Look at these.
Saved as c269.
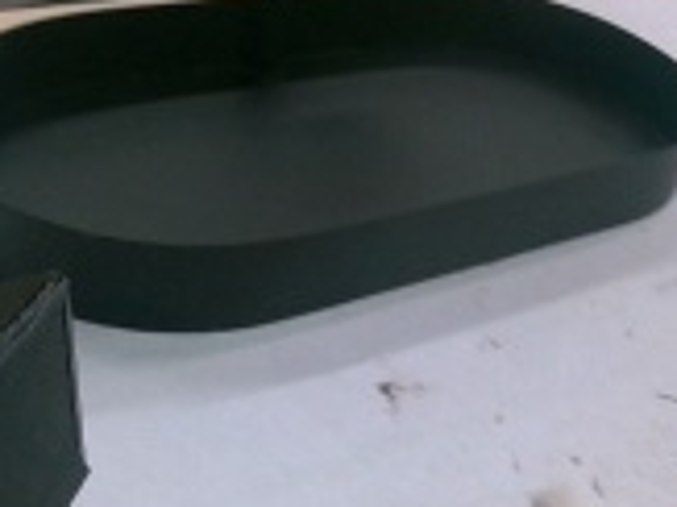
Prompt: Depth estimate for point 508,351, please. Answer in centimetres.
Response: 26.9

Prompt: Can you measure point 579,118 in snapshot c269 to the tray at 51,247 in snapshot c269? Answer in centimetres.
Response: 25.3

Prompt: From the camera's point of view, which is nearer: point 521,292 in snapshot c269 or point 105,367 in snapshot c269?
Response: point 105,367 in snapshot c269

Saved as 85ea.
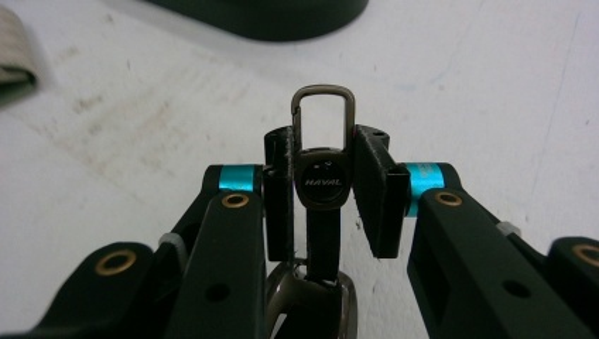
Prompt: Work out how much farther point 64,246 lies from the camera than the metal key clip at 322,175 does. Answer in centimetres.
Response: 6.5

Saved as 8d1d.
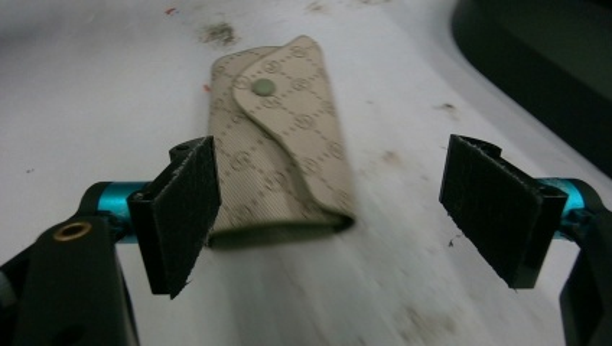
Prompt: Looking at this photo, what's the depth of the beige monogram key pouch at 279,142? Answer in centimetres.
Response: 12.8

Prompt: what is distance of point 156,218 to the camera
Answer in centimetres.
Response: 6.9

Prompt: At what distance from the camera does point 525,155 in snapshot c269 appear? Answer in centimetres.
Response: 37.0

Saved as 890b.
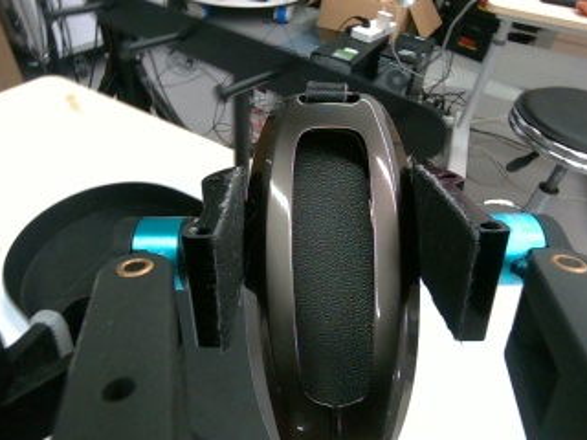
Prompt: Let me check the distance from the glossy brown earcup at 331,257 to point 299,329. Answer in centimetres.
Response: 1.8

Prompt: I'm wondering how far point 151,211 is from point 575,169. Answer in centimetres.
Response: 82.8

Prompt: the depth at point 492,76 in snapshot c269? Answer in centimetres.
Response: 42.5

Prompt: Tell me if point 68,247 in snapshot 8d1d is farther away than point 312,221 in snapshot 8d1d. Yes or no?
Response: no

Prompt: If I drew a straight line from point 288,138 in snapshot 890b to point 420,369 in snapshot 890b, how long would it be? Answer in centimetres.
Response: 24.7

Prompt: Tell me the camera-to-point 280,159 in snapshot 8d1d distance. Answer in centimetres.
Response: 12.7

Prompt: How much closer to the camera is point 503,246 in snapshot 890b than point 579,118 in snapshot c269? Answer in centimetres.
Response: 33.2

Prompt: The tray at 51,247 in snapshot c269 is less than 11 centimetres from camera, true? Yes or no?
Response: no

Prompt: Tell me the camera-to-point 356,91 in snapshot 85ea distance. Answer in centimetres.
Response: 21.6

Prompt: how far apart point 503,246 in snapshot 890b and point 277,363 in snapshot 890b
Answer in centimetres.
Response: 5.5

